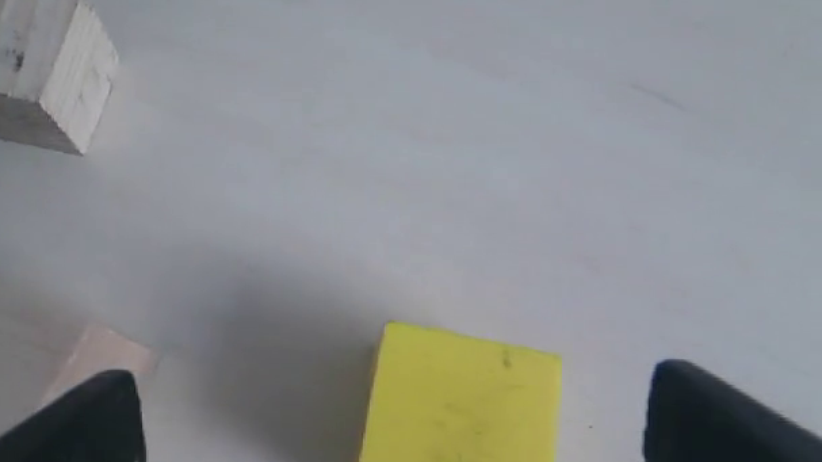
Should the end effector go left or right so it's aligned with the yellow cube at (457, 458)?
Easy: right.
Should the end effector go left or right so it's aligned with the small pale wood cube at (34, 50)?
Easy: left.
How far is the yellow cube at (457, 458) beyond where the jaws currently end, along the gripper axis? Roughly is fine.
Something like 0.07 metres.
How deep is the small pale wood cube at (34, 50) relative to the fingertips, in the gripper's pointing direction? Roughly is fine.
0.16 metres.
Looking at the wrist camera feed, what's the up/down separation between the small pale wood cube at (34, 50) and the gripper's pointing line? Roughly is fine.
It's 0.05 metres up.
vertical offset of the yellow cube at (457, 458) from the tool axis in the tool frame? Roughly is fine.
Around 0.07 metres down, I think.
